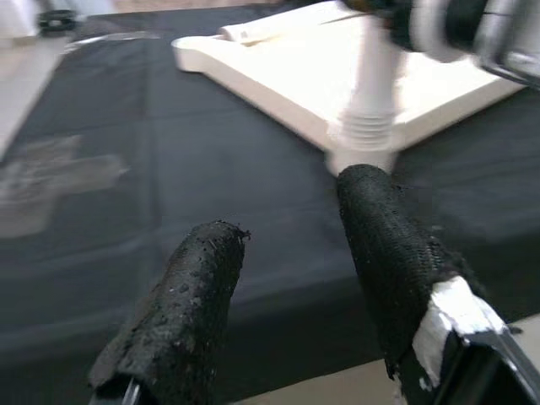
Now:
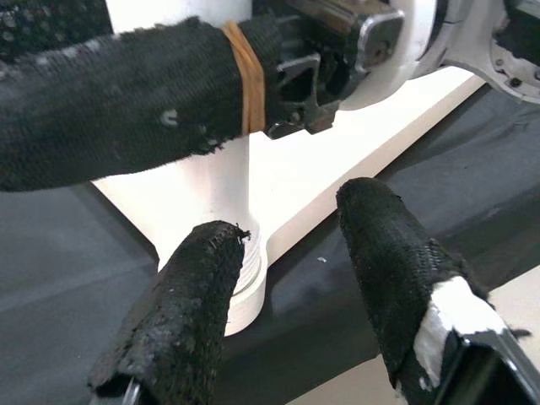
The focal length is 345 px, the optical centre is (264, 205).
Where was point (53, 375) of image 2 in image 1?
hidden
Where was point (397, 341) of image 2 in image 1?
on the gripper
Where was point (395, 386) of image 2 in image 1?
on the gripper
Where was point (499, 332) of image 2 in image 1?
on the gripper
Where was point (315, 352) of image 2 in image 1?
hidden
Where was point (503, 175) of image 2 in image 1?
out of view
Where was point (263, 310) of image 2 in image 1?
hidden
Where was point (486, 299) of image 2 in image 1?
on the gripper
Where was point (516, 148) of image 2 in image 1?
out of view
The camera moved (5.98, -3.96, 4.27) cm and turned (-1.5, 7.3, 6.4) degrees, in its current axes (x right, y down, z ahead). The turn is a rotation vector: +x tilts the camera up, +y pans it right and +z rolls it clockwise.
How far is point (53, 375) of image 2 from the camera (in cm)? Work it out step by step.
Match in image 1: hidden, so can't triangulate
Depth ≈ 16.4 cm
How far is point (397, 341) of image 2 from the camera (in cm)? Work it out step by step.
Match in image 1: it moves with the camera, so can't triangulate
Depth ≈ 6.6 cm
